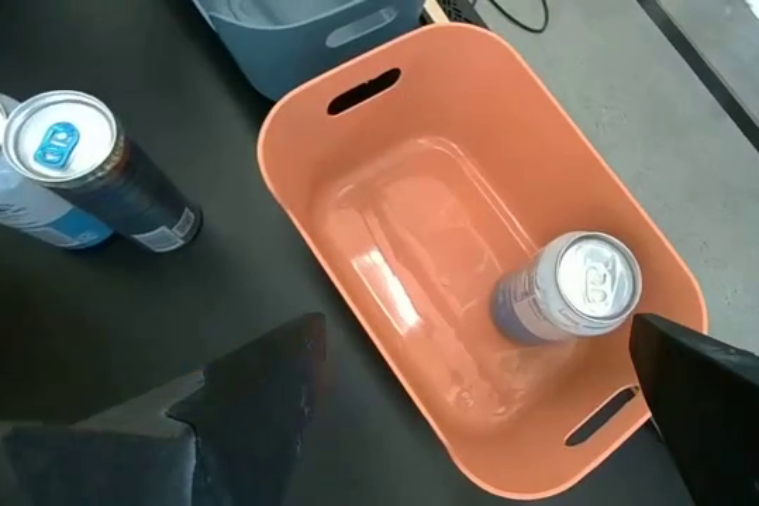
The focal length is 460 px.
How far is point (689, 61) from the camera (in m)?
1.621
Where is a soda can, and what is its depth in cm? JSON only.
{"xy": [69, 148], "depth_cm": 23.2}
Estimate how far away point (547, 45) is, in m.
1.536
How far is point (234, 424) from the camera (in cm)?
6.8
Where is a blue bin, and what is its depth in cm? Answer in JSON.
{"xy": [289, 37], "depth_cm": 29.9}
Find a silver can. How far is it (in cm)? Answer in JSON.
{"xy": [16, 203], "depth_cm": 26.1}
